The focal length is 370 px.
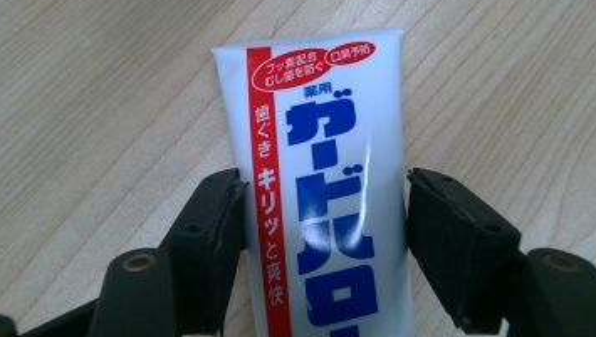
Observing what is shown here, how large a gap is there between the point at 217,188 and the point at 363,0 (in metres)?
0.088

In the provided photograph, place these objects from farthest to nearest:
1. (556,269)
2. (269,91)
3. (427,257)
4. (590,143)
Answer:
(590,143)
(269,91)
(427,257)
(556,269)

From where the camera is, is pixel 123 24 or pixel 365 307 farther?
pixel 123 24

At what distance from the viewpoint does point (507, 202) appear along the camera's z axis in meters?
0.125

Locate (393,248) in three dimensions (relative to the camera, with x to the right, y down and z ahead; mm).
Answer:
(24, 20, 93)

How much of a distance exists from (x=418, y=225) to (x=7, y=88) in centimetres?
14.0

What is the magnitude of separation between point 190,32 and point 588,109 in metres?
0.140

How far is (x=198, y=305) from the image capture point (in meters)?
0.071

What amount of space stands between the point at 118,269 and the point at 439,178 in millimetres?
72

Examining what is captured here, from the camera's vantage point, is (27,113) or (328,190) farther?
(27,113)

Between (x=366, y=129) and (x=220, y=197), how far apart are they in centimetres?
4.7

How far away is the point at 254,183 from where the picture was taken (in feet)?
0.324

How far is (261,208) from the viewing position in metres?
0.096

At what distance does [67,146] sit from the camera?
122 millimetres

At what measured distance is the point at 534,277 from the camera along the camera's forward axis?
6.3 centimetres

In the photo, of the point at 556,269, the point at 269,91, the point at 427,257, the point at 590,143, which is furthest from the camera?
the point at 590,143

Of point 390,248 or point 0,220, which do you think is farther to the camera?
point 0,220

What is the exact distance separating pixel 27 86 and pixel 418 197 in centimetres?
13.2

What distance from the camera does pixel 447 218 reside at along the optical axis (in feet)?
0.255

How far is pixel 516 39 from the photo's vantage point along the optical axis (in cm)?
13.0

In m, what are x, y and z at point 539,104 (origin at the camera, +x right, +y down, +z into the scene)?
(0.084, -0.022, 0.128)

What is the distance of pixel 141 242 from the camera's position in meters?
0.120

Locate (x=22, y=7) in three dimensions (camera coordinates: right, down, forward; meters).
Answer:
(-0.097, -0.057, 0.125)
